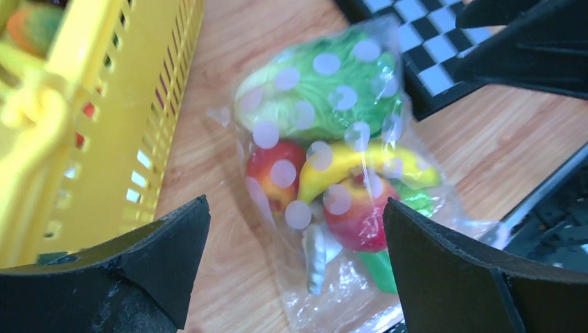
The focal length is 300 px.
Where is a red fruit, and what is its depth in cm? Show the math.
Pixel: (274, 163)
Endpoints: (267, 197), (280, 141)
Size in pixels = √((280 − 267)² + (197 − 141)²) = 57 px
Physical size ≈ 5.3 cm
Distance = focal length × physical size / size in pixels = 300 × 5.3 / 57 = 27.9 cm
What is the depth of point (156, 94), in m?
0.260
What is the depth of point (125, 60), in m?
0.190
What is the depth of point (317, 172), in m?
0.260
